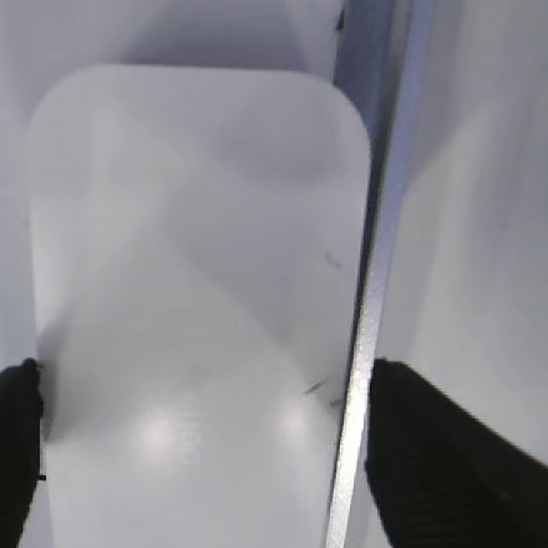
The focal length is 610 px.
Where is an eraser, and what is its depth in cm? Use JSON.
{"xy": [194, 311], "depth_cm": 10.9}
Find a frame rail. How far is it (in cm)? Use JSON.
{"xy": [375, 288], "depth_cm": 14.7}
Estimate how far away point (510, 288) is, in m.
0.154
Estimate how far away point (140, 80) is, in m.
0.097
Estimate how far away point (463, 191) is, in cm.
14.4
